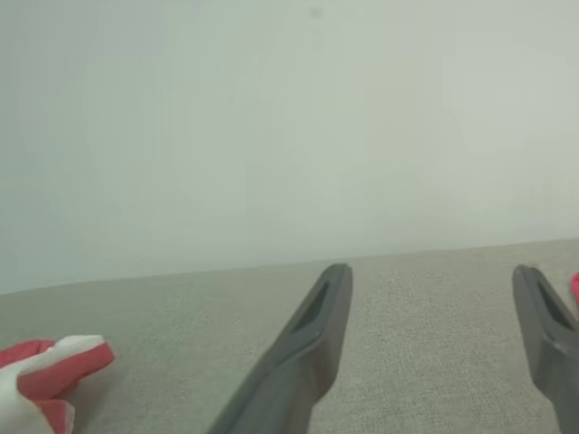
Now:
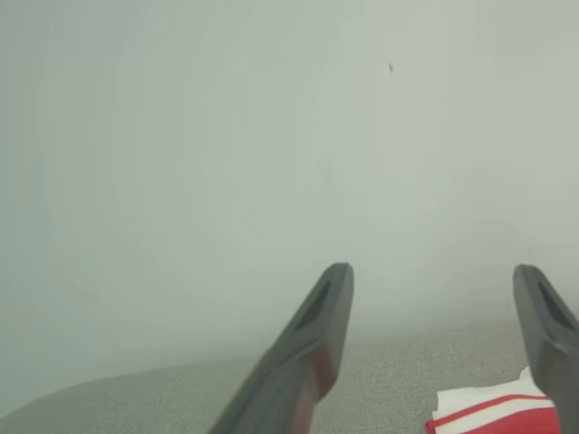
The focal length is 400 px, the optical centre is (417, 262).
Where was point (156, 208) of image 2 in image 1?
[81, 136]
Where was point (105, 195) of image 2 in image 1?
[29, 121]
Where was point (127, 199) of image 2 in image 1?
[51, 126]
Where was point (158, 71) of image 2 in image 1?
[81, 1]
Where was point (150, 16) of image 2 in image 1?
out of view
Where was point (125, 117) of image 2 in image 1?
[49, 44]
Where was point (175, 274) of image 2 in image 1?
[100, 203]
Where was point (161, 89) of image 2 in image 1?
[84, 18]
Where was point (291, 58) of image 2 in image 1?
out of view
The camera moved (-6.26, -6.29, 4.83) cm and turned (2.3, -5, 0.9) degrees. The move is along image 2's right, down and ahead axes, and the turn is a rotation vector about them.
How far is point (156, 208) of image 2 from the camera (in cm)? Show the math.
In image 1: (81, 136)
Lens distortion: too large to triangulate
Depth ≈ 45.4 cm
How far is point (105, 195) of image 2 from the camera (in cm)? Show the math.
In image 1: (29, 121)
Lens distortion: too large to triangulate
Depth ≈ 43.9 cm
